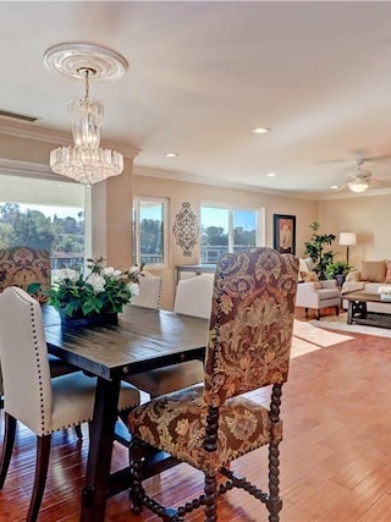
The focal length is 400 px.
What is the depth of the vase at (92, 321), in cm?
234.6
